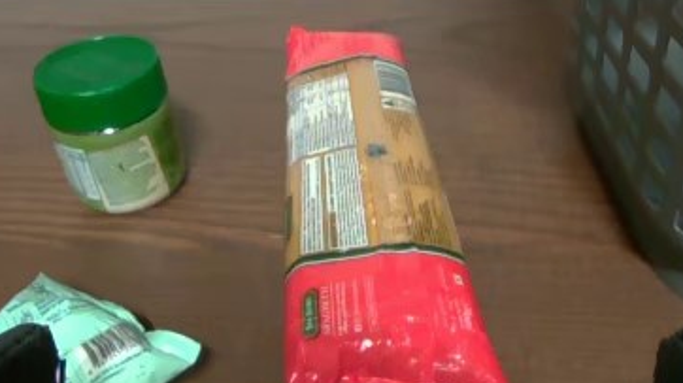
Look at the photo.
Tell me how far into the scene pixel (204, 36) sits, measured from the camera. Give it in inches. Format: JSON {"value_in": 20.9}
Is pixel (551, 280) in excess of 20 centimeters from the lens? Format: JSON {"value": true}
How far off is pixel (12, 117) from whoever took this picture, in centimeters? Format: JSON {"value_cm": 44.3}
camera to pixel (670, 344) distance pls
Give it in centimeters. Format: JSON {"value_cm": 9.1}
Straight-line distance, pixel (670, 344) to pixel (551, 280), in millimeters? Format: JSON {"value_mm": 225}
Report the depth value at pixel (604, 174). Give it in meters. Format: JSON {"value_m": 0.367}
